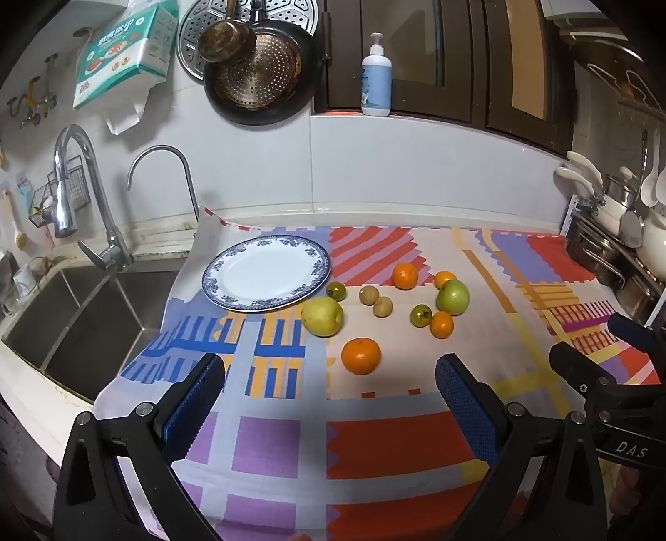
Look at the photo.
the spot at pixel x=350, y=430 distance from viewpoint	21.7 cm
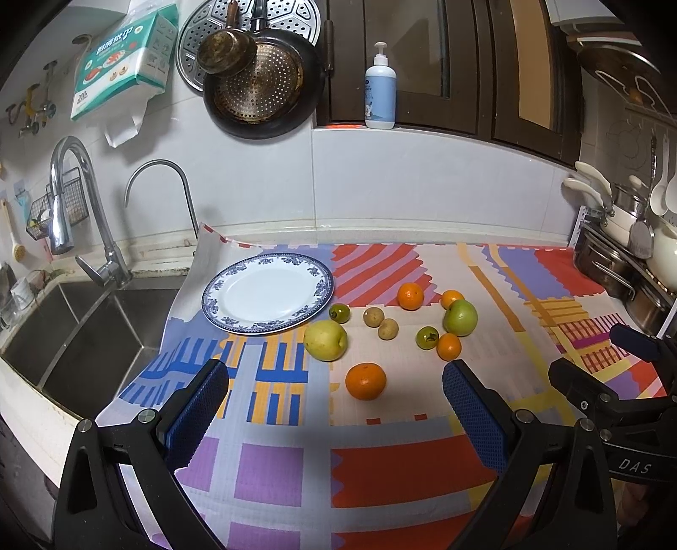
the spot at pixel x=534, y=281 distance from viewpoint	43.8 cm
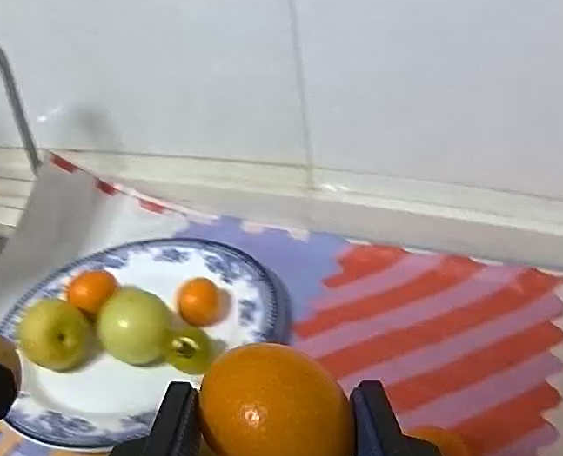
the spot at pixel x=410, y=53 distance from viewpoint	34.8 cm
